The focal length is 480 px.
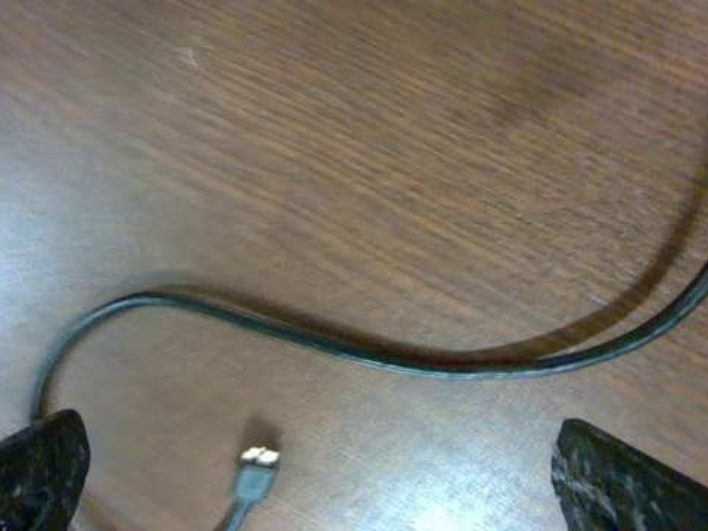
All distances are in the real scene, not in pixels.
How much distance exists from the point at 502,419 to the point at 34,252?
0.635ft

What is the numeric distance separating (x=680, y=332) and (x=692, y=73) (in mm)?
78

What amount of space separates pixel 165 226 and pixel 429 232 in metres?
0.098

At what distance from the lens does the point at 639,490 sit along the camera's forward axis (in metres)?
0.073

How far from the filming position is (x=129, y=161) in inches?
6.89

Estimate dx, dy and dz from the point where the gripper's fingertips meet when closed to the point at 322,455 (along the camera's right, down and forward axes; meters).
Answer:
(-0.006, 0.038, 0.089)

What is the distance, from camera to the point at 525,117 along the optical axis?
15.2 cm

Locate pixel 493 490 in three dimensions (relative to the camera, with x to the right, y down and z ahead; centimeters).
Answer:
(5.0, 8.1, 17.6)

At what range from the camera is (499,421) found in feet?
0.560

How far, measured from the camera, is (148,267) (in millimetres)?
182

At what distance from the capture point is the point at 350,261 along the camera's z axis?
169mm

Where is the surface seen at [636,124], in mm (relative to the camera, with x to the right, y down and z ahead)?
(85, -42, 148)

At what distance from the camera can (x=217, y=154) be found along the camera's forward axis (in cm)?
16.9

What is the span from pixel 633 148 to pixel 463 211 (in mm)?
53

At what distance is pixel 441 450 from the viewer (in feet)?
0.577

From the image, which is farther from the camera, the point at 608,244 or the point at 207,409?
the point at 207,409

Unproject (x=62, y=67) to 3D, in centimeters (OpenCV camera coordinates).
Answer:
(-11.0, -7.5, 17.3)

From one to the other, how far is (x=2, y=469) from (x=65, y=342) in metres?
0.144

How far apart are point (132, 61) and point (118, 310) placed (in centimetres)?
9.5

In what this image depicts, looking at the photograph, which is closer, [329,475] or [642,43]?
[642,43]

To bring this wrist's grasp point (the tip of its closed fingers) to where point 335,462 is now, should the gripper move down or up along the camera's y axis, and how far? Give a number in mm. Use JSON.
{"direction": "down", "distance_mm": 41}

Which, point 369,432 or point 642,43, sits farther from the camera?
point 369,432

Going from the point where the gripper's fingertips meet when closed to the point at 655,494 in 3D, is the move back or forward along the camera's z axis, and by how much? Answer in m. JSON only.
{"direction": "back", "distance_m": 0.025}

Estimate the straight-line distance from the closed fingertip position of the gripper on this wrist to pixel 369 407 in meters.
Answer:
0.085

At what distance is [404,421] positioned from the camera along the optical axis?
0.176 m
